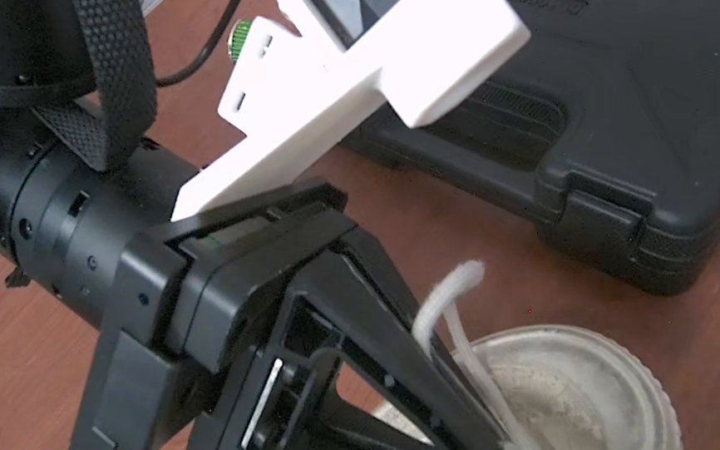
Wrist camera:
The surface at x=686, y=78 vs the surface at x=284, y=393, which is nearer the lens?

the surface at x=284, y=393

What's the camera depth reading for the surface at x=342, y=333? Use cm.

around 13.4 cm

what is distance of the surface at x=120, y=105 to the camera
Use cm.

around 12.5 cm

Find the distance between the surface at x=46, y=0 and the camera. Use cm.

around 12.9 cm

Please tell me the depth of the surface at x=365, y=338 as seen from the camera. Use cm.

around 13.2 cm

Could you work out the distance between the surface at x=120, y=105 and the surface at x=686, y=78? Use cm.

around 23.7 cm

